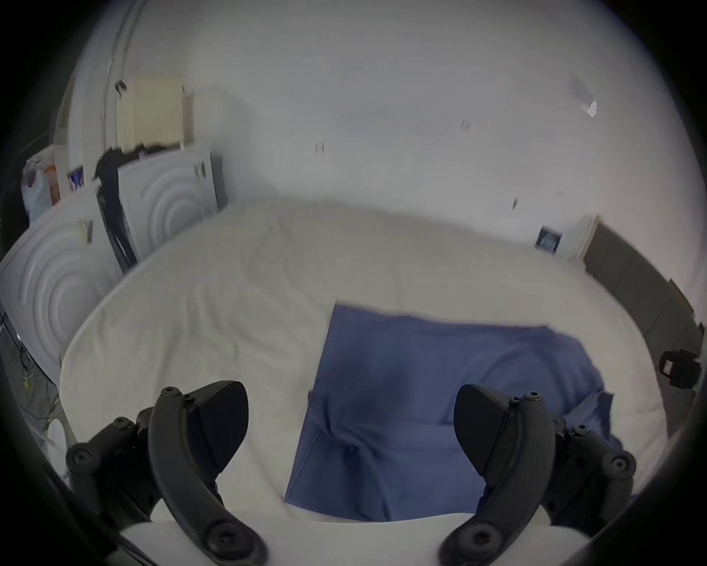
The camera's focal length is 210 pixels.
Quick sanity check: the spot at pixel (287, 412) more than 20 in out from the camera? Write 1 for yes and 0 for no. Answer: 0
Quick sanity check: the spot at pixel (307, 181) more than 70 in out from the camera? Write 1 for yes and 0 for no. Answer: 0
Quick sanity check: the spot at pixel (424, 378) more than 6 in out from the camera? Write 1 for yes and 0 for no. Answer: 1
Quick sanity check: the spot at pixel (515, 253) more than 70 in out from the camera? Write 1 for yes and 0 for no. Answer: 0
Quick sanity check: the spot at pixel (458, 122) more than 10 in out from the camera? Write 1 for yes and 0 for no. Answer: 1
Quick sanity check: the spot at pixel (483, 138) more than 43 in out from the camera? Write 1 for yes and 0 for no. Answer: 0
